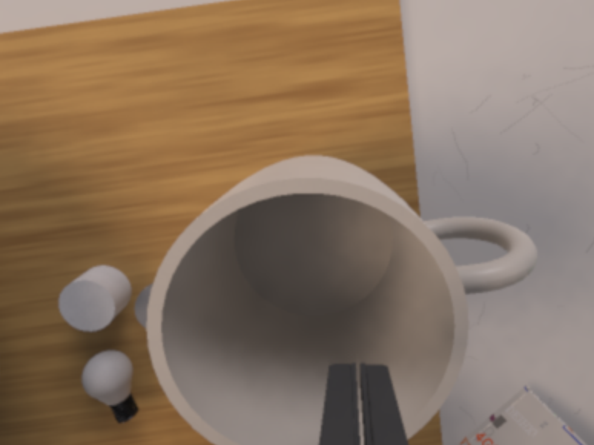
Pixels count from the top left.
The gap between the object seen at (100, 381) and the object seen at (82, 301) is 2 centimetres.
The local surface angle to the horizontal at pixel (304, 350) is 86 deg.
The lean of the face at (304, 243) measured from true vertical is 90 deg.
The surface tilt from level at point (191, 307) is 88 deg.
